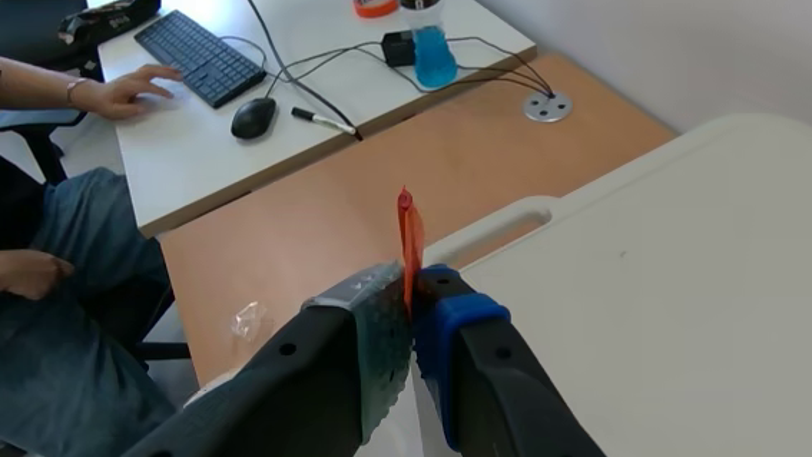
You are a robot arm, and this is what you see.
1. Can you estimate how wide the blue solution actually is? Answer in a sentence.
The width of the blue solution is 2.5 inches.
2. Camera distance of the keyboard? Answer in a sentence.
The image puts the keyboard at a depth of 40.1 inches.
3. Looking at this picture, how long is the blue solution? Answer in a sentence.
Taking its longest dimension, the blue solution measures about 3.7 inches.
